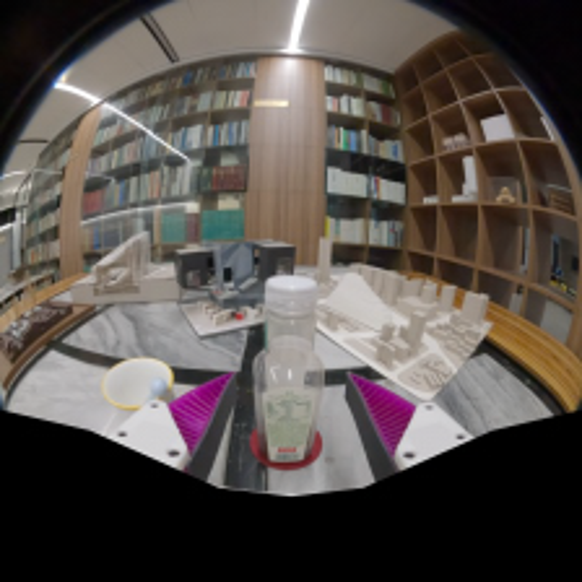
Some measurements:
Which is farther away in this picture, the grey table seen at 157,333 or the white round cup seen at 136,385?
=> It would be the grey table.
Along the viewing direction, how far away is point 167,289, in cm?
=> It's 72.3 centimetres away.
